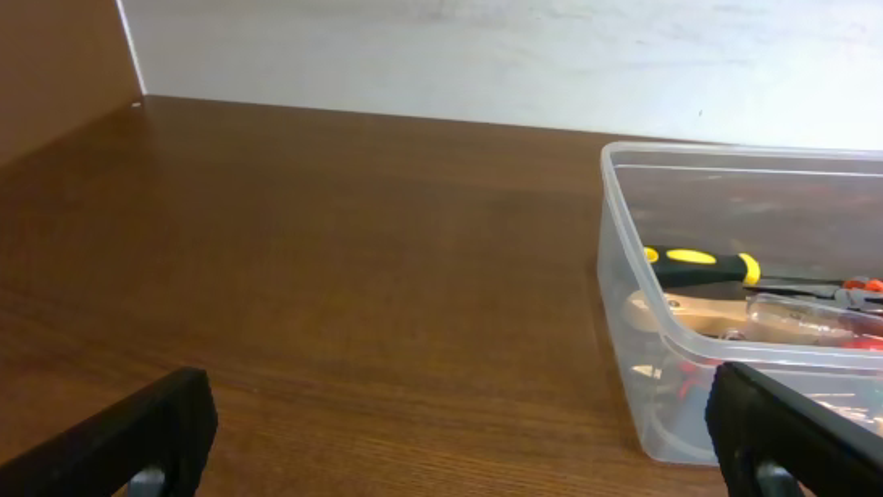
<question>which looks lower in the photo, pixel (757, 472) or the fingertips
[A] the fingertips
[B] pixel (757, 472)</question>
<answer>[B] pixel (757, 472)</answer>
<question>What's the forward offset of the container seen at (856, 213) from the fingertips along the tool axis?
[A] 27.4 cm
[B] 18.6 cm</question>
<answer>[A] 27.4 cm</answer>
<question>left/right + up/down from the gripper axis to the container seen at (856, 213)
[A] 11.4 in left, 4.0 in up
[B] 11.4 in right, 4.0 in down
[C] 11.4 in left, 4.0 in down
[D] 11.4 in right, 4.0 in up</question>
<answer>[B] 11.4 in right, 4.0 in down</answer>
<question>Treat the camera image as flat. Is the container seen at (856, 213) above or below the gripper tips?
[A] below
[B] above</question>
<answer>[B] above</answer>
